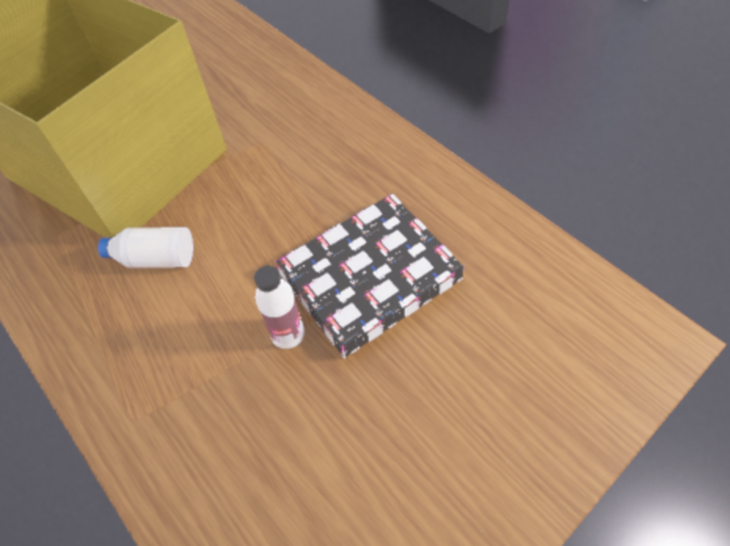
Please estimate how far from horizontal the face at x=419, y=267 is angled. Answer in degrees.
0
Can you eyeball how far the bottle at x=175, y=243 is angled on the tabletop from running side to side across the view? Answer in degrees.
3
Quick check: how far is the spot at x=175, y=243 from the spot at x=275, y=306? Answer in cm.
22.3
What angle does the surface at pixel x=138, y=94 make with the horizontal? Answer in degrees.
90
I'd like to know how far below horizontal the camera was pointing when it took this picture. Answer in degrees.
56
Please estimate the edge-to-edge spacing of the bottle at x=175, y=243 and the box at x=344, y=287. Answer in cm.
13.8
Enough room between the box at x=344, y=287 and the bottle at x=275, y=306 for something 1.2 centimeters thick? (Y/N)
Y
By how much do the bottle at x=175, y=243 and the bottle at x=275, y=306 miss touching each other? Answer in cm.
16.6
